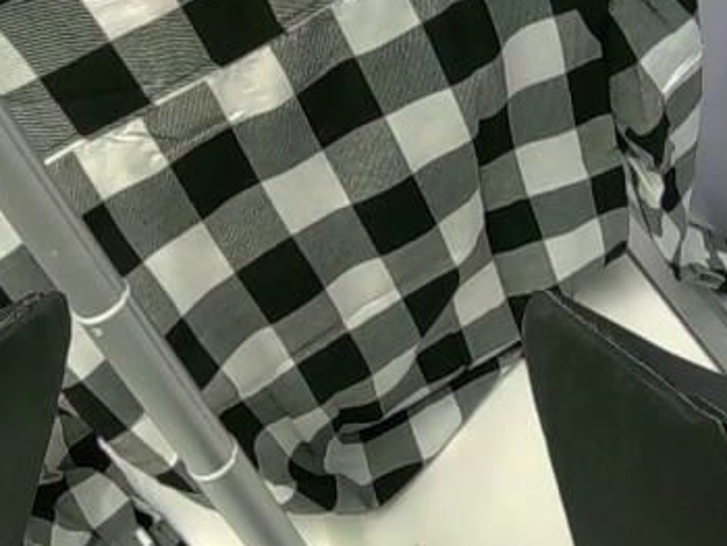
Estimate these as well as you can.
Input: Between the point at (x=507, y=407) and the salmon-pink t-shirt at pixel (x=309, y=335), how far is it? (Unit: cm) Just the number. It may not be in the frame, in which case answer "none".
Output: none
Input: Is the pole at pixel (x=44, y=212) farther from the camera than the point at (x=667, y=246), or is it the other way around? It may not be in the frame, in which case answer "none".
Output: point at (x=667, y=246)
Input: What's the distance between the point at (x=551, y=219) and the point at (x=125, y=295)? (Unit: cm) Just the number.
Output: 34.5
